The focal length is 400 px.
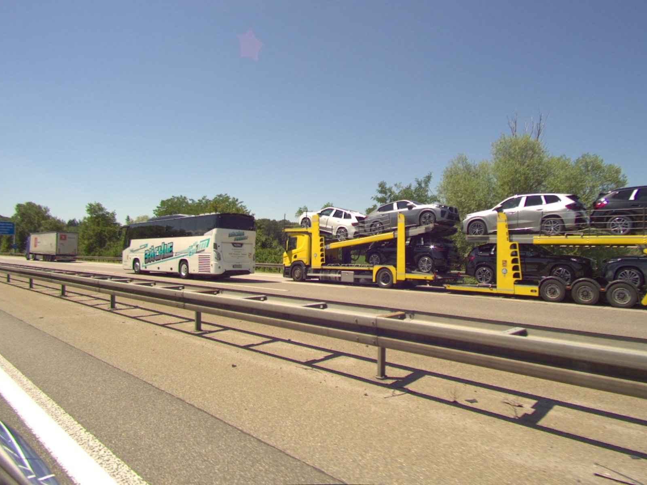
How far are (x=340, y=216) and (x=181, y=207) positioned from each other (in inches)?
1950

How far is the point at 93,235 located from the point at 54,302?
6569 centimetres

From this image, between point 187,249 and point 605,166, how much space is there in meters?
24.0

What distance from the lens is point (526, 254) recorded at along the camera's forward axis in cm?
1463

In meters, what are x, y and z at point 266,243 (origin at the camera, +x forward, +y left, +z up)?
(19.35, 2.73, -0.05)

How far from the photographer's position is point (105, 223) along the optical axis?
7203 centimetres

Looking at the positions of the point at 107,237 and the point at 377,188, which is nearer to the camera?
the point at 377,188

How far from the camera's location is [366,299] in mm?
13445

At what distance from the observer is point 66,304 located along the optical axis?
10.8 meters

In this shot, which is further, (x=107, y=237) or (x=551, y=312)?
(x=107, y=237)

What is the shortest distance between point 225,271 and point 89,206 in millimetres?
63842

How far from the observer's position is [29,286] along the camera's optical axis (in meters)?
16.6

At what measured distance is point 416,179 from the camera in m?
29.2

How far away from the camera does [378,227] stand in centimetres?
1899

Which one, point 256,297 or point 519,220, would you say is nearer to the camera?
point 256,297

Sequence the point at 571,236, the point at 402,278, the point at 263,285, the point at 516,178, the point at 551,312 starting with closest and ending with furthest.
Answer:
the point at 551,312 → the point at 571,236 → the point at 402,278 → the point at 263,285 → the point at 516,178

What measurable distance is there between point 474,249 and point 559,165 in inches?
545

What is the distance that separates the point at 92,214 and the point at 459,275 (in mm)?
70996

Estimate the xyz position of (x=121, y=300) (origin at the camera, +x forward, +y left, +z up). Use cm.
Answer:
(1175, 582, -164)

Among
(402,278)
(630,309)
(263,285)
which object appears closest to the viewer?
(630,309)

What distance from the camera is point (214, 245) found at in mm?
20055

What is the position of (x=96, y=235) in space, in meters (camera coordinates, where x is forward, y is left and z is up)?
(69.22, 38.35, 1.22)

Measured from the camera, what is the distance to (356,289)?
17780mm
